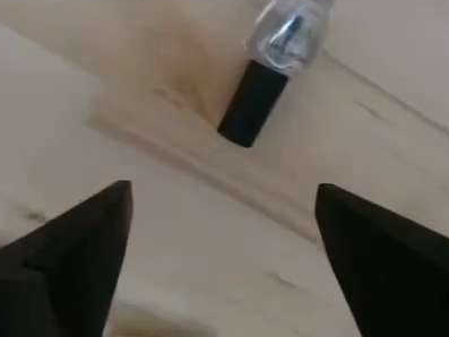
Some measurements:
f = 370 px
how far do the fingers have to go forward to get to the dark cap at column 253, row 105
Give it in metres.
Answer: 0.046 m
What's the left-right separation from the fingertips to the dark cap at column 253, row 105 (metres)?
Answer: Right: 0.015 m
